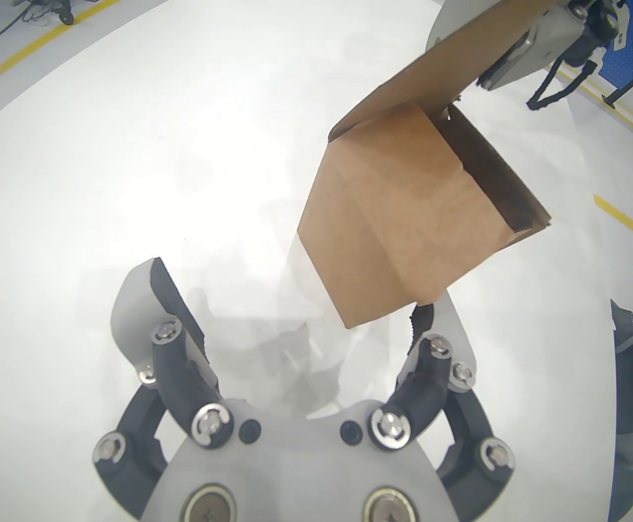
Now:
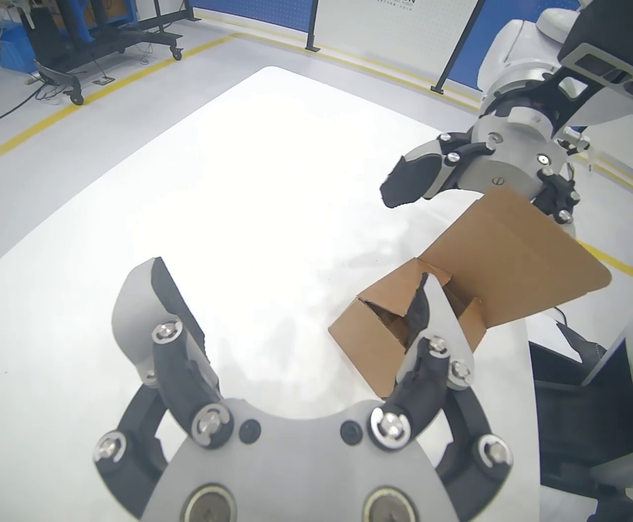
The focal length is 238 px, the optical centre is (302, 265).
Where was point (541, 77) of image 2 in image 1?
out of view
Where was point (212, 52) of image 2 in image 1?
out of view
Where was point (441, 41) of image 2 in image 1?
out of view
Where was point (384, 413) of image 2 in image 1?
on the gripper
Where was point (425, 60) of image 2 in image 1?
out of view
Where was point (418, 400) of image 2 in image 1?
on the gripper
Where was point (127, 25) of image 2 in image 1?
out of view
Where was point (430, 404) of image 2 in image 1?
on the gripper
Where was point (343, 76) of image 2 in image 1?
out of view
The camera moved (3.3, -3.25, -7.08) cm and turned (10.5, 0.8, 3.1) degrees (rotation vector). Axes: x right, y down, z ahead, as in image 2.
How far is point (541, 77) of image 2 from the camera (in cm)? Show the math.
Same point in image 1: out of view, so can't triangulate
Depth by eye ≈ 17.2 cm
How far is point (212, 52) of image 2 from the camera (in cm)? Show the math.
Same point in image 1: out of view, so can't triangulate
Depth by eye ≈ 212.6 cm
